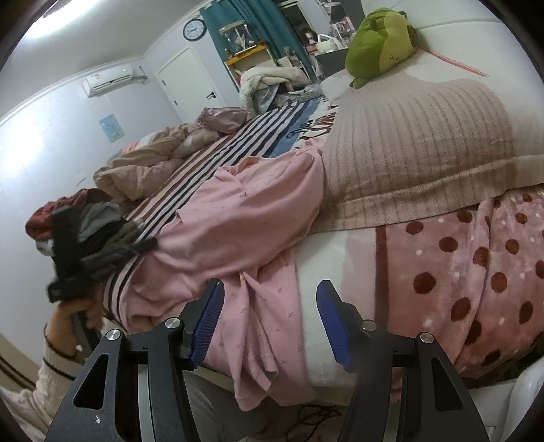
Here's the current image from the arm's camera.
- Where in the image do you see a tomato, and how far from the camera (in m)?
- I don't see any tomato in this image.
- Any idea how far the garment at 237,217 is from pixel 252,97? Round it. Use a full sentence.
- The distance separating the garment at 237,217 and pixel 252,97 is roughly 1.89 m.
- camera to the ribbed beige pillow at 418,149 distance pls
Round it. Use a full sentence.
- The camera is separated from the ribbed beige pillow at 418,149 by 0.16 m.
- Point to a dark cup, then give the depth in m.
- No dark cup in view, so I can't say.
